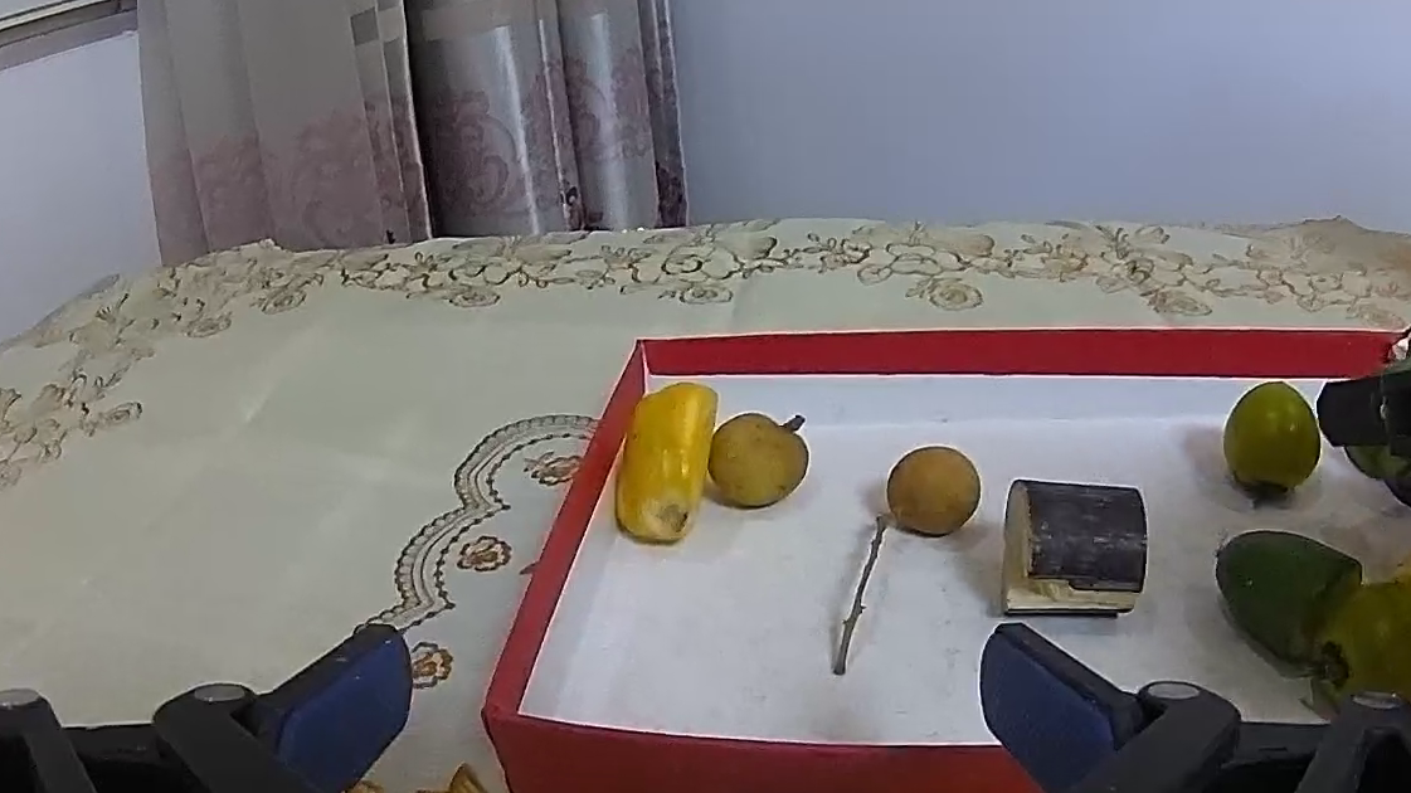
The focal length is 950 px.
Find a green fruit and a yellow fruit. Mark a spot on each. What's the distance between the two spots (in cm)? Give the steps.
Green fruit: pixel (1275, 580), depth ≈ 20.8 cm
Yellow fruit: pixel (933, 489), depth ≈ 26.5 cm
Gap across the image ≈ 8.5 cm
Depth gap = 26.5 − 20.8 = 5.7 cm
Distance = √(gap across the image² + depth gap²) = √(8.5² + 5.7²) = 10.2 cm
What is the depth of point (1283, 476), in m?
0.264
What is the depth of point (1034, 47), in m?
1.015
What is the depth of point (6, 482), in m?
0.345
